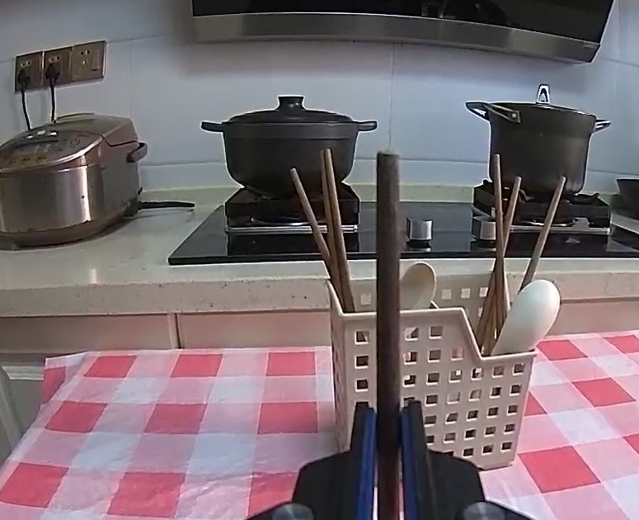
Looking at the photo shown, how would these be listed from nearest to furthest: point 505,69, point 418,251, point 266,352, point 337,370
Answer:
point 337,370, point 266,352, point 418,251, point 505,69

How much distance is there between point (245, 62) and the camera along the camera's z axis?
1.096 m

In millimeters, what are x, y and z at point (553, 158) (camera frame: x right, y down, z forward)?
(400, -181, 806)

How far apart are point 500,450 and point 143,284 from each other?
17.18 inches

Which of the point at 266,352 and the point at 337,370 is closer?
the point at 337,370

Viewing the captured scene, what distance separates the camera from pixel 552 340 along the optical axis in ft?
2.034

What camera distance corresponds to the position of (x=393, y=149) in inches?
45.62

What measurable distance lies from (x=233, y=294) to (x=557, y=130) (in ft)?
1.980

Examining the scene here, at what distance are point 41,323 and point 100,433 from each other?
246 mm

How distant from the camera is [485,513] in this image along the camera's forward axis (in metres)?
0.071

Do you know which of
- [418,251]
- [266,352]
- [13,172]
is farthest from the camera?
[13,172]

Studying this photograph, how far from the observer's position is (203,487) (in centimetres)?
37.2

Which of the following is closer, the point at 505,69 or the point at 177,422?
the point at 177,422

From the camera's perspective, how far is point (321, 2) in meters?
0.951

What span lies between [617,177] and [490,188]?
53.8 cm

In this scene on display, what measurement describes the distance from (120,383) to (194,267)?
181mm

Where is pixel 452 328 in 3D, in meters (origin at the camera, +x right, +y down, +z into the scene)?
(0.090, 0.047, 0.336)

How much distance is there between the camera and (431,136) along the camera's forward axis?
115.4cm

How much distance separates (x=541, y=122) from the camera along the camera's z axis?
2.603ft

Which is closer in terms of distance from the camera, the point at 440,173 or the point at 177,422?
the point at 177,422

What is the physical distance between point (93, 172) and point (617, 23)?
1284 millimetres

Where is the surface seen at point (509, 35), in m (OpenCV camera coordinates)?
(0.403, -0.507, 0.996)

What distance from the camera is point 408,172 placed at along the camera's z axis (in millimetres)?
1174
